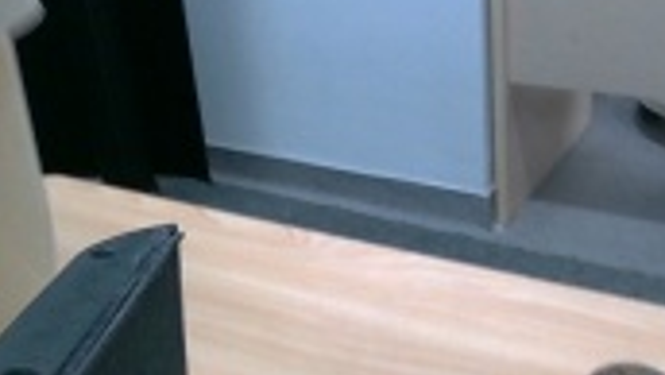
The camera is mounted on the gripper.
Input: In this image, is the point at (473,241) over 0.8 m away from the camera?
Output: Yes.
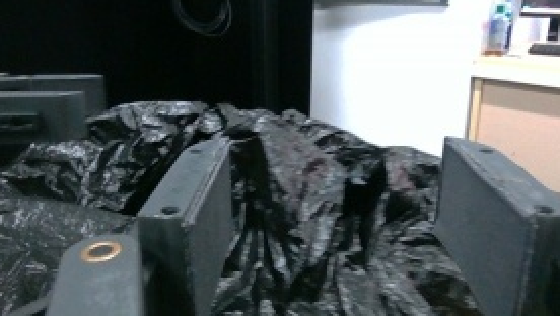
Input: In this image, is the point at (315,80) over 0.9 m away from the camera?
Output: Yes.
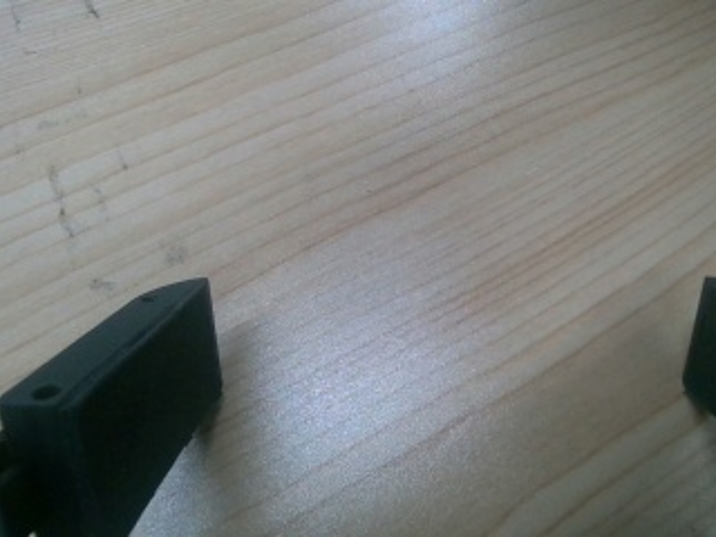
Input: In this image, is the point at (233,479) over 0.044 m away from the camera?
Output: Yes.
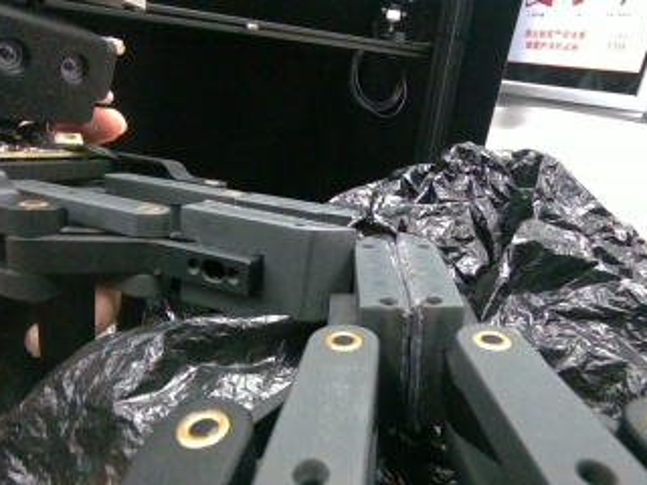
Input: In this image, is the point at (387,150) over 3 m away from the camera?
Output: No.
